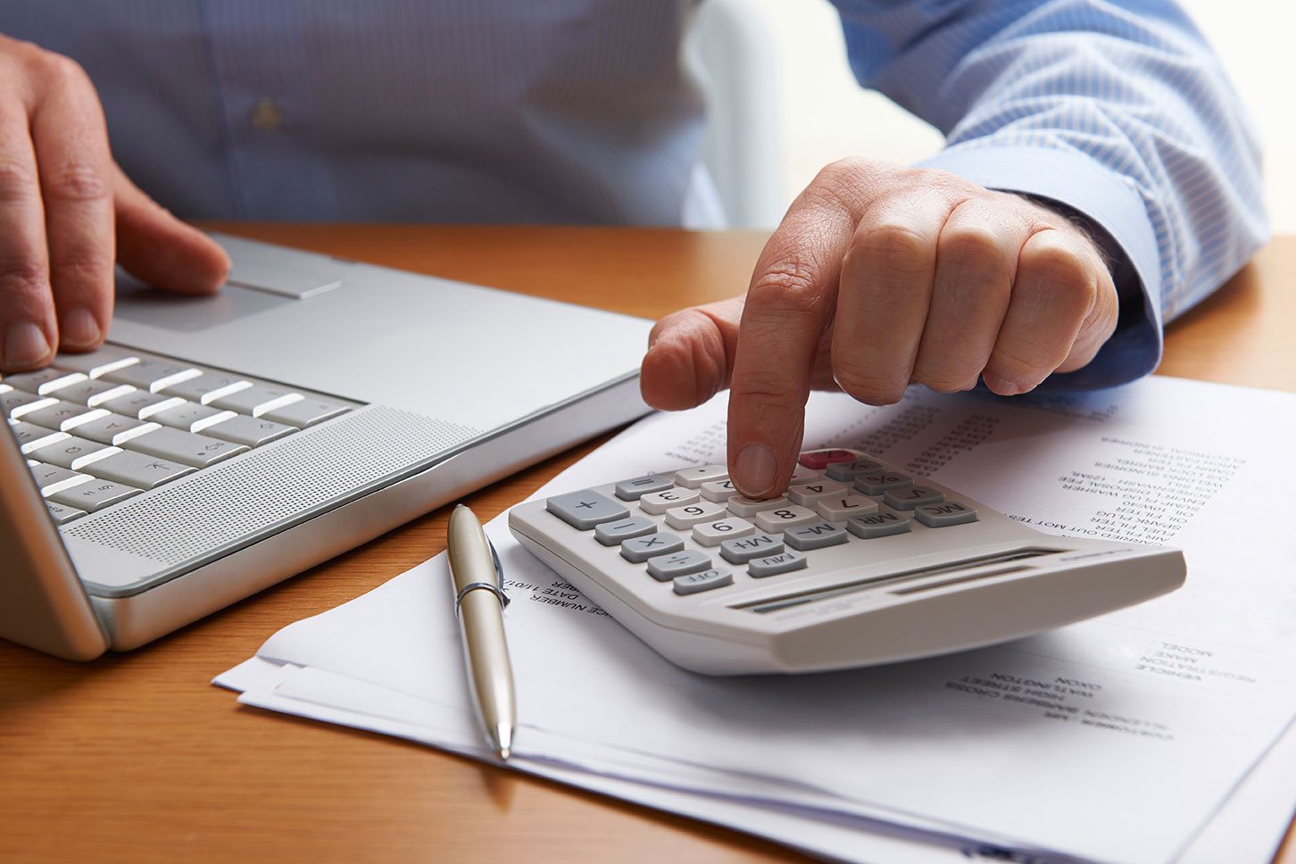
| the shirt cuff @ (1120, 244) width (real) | 7.6cm. |
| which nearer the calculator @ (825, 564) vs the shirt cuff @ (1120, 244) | The calculator. |
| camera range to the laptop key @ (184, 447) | 37.4cm. |
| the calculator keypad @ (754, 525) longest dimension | 9.3cm. |
